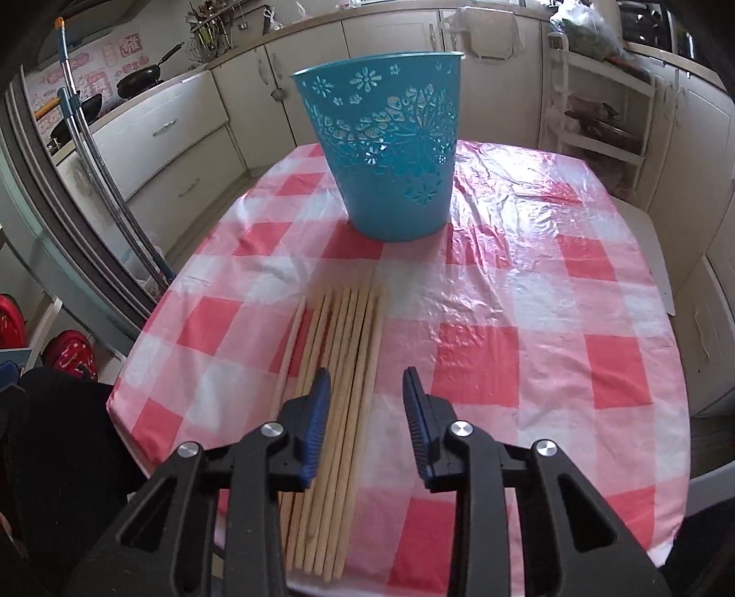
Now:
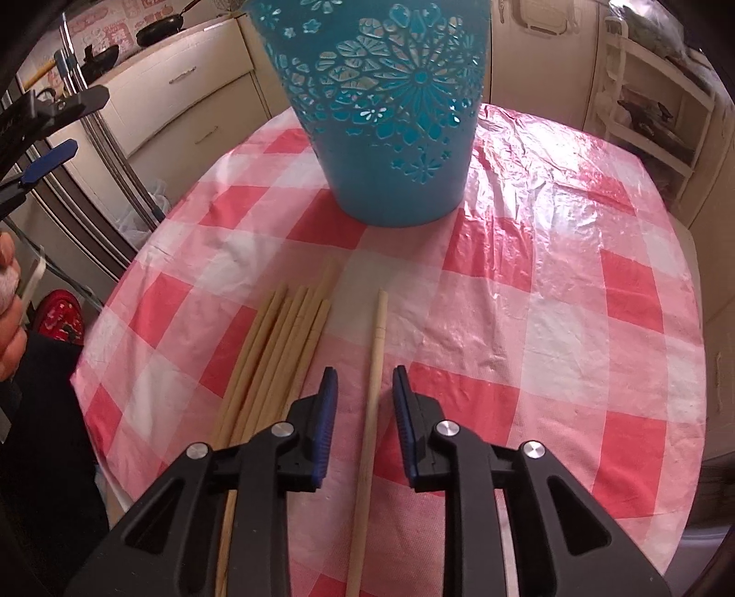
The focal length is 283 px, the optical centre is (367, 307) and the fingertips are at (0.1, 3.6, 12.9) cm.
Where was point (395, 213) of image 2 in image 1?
[404, 231]
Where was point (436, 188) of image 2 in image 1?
[433, 209]
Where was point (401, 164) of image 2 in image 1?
[410, 193]
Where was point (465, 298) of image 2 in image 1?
[465, 279]
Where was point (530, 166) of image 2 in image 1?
[495, 185]
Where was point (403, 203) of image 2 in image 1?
[411, 221]
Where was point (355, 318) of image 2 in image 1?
[393, 303]
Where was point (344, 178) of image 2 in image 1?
[365, 208]
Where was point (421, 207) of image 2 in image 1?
[423, 224]
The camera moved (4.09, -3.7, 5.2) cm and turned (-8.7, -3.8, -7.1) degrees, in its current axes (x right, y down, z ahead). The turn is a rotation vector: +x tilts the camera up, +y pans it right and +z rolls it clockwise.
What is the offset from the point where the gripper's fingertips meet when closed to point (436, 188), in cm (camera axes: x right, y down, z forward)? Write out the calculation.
Same point in image 1: (433, 209)
Lens distortion: small
Without the rotation = (433, 209) rotated by (8.7, 3.8, 7.1) degrees = (474, 167)
Shift in x = 474 − 436 = 38 px
Pixels from centre = 474 − 367 = 107 px
Depth = (focal length × move right − pixels from centre × move ahead) / shift = (283 × 4.09 − 107 × 5.2) / 38 = (1157.47 − 556.4) / 38 = 601.07 / 38 = 15.8 cm
Right of the camera ≈ 4.2 cm
Down from the camera ≈ -7.3 cm
From the fingertips = (right, down, depth) − fingertips = (4.2, -7.3, 15.8) − (0.1, 3.6, 12.9) = (4.1, -10.9, 2.9) cm
Between the fingers? no
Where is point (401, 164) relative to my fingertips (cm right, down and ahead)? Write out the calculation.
Same point in image 1: (410, 193)
Lens distortion: noticeable, but triangulation still works here
Without the rotation = (410, 193) rotated by (8.7, 3.8, 7.1) degrees = (451, 146)
Shift in x = 451 − 401 = 50 px
Pixels from centre = 451 − 367 = 84 px
Depth = (focal length × move right − pixels from centre × move ahead) / shift = (283 × 4.09 − 84 × 5.2) / 50 = (1157.47 − 436.8) / 50 = 720.67 / 50 = 14.4 cm
Right of the camera ≈ 1.9 cm
Down from the camera ≈ -8.0 cm
From the fingertips = (right, down, depth) − fingertips = (1.9, -8.0, 14.4) − (0.1, 3.6, 12.9) = (1.8, -11.6, 1.5) cm
Between the fingers? no
